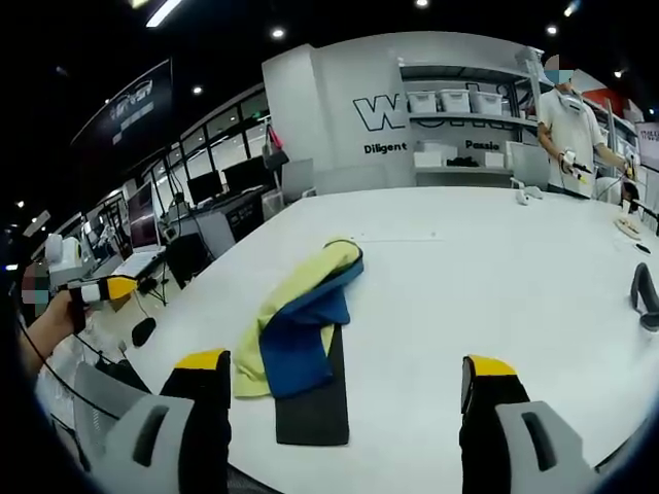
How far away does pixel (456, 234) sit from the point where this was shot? 0.536 metres from the camera.
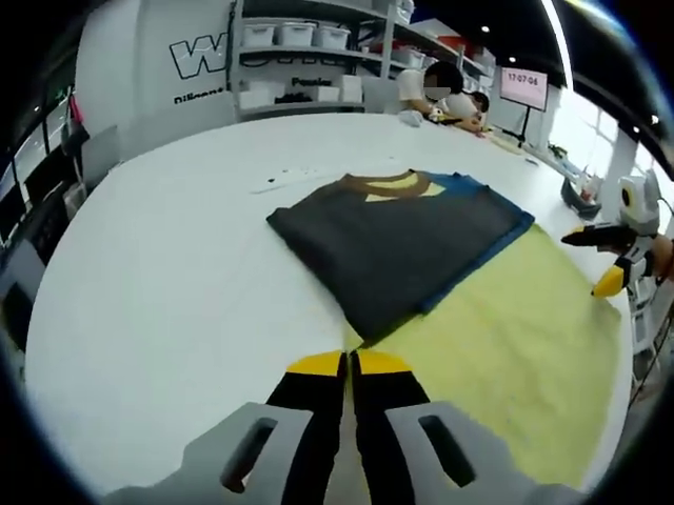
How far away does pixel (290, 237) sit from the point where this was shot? 0.189 metres from the camera.
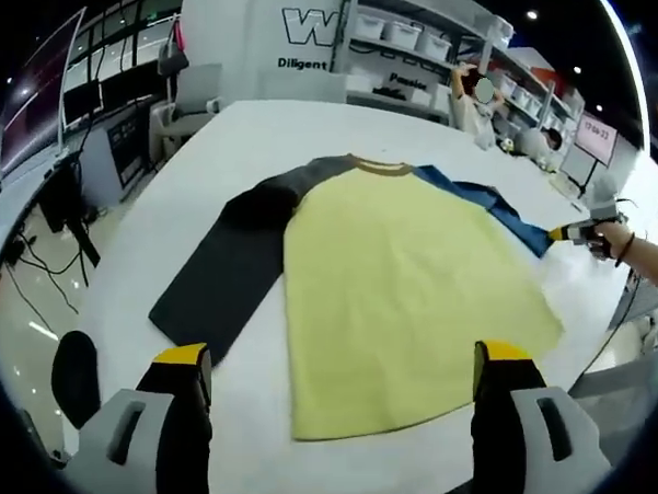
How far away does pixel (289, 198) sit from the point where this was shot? 0.258 metres from the camera.
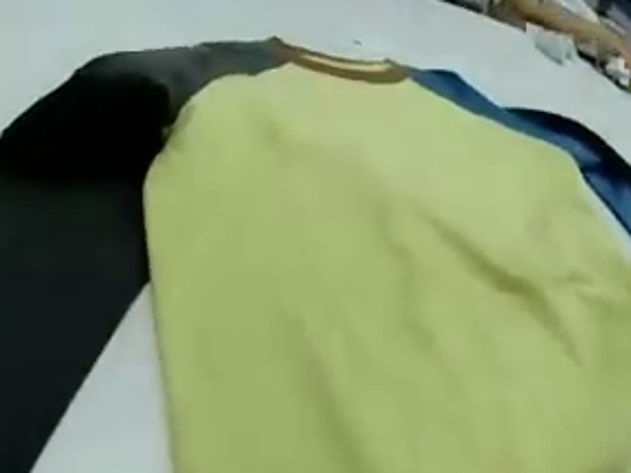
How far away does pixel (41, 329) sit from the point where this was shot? 0.143 metres from the camera.
